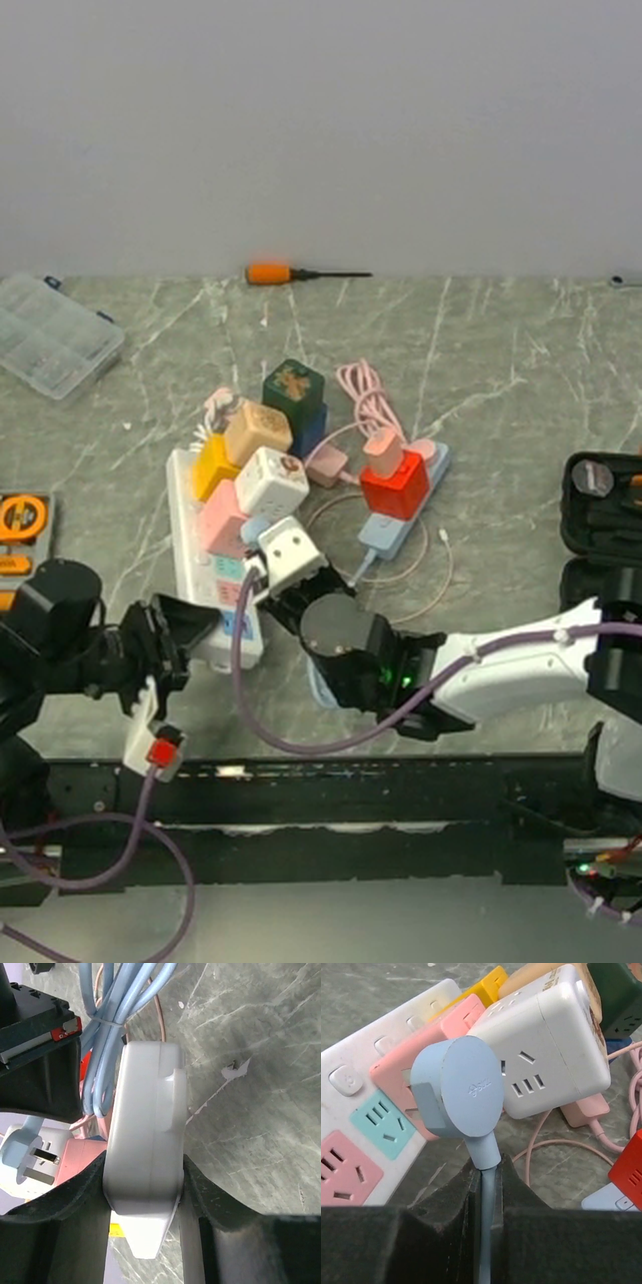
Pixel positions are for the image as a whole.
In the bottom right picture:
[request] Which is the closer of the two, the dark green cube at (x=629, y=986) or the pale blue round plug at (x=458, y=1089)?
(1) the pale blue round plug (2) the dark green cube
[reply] 1
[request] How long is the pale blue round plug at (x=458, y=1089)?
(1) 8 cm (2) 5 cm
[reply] 2
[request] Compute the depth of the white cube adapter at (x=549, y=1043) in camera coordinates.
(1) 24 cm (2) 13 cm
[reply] 2
